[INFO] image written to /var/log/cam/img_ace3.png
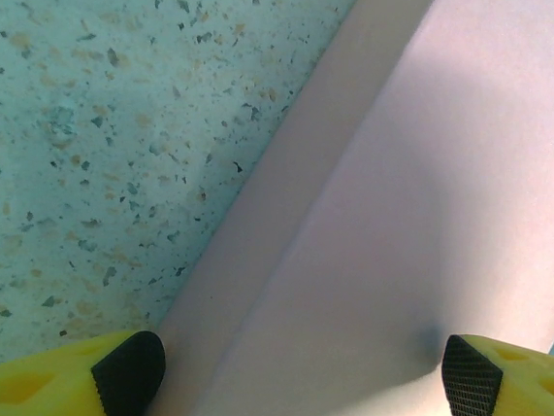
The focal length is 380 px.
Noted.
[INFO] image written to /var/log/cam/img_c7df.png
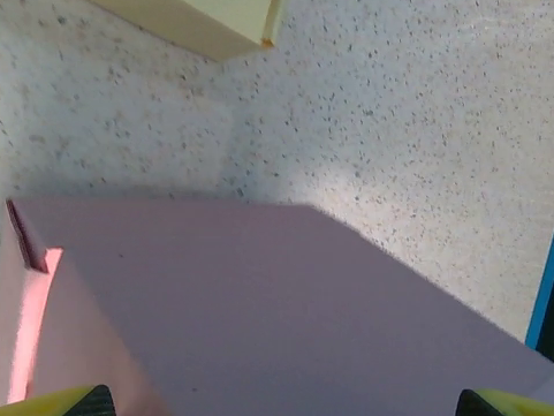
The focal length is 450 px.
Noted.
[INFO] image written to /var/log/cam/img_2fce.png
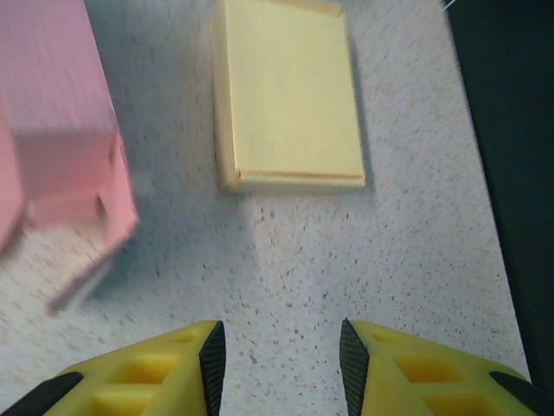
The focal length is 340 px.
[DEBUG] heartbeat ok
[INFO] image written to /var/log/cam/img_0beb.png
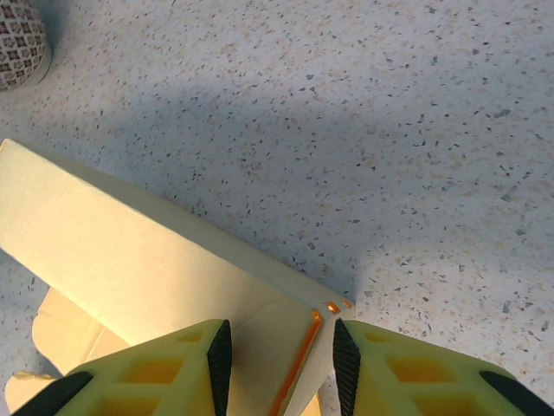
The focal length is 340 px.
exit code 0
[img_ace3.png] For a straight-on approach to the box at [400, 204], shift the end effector 23 mm right and 35 mm up.
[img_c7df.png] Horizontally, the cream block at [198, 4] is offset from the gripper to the left.
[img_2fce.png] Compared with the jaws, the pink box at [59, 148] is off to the left.
